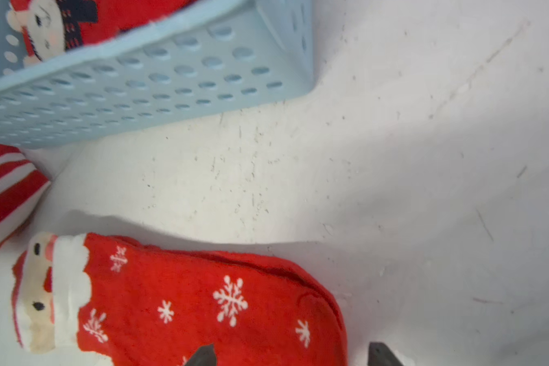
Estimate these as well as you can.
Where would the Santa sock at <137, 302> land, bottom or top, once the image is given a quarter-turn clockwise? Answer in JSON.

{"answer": "top"}

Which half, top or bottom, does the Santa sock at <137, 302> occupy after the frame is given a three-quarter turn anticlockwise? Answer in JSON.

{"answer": "top"}

